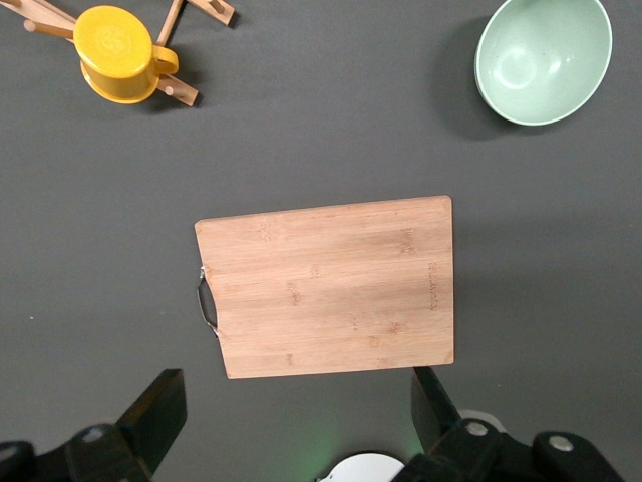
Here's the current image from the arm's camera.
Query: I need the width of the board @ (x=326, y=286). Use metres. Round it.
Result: Looks like 0.33 m.
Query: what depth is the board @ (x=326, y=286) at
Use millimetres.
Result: Maybe 524 mm.
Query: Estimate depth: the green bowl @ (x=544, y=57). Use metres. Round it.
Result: Maybe 0.43 m.
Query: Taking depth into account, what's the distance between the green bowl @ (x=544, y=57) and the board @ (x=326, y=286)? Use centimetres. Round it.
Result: About 37 cm.
